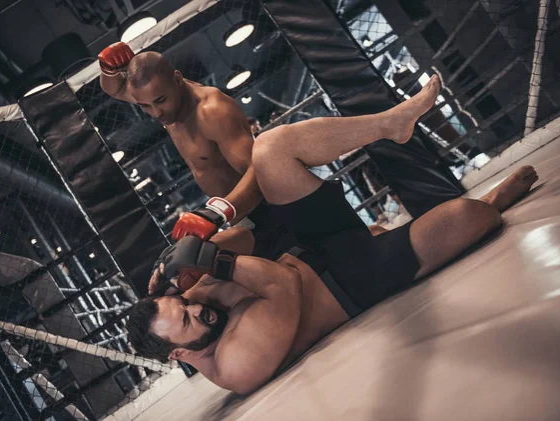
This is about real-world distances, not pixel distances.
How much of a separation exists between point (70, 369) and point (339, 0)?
10.9 feet

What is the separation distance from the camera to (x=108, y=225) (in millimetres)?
2950

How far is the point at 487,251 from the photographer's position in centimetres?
141

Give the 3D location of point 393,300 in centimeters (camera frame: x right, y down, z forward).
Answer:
(32, 25, 158)

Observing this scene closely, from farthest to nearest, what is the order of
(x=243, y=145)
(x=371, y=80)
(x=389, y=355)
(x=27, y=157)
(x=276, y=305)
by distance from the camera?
1. (x=27, y=157)
2. (x=371, y=80)
3. (x=243, y=145)
4. (x=276, y=305)
5. (x=389, y=355)

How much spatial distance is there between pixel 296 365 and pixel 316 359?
5.0 inches

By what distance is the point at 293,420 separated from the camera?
1.05 m

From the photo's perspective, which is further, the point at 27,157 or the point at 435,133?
the point at 27,157

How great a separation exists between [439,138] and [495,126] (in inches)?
41.2

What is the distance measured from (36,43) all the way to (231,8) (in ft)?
10.2

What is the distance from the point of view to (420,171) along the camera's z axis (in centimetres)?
284

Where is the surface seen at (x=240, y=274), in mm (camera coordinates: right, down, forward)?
(-109, 174, 1519)

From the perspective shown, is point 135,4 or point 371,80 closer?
point 371,80

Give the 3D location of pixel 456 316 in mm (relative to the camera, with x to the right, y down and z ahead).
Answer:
(322, 193, 1019)

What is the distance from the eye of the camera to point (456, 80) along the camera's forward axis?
17.6 feet

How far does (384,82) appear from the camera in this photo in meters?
2.85

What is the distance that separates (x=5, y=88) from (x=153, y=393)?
3.63 meters

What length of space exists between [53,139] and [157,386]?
4.75 ft

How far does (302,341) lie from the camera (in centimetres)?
167

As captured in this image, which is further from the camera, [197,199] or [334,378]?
[197,199]

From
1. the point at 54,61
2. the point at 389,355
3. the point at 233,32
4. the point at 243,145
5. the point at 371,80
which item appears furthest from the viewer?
the point at 233,32

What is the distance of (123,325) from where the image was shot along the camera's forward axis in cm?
599

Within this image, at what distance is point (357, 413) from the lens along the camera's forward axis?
2.86ft
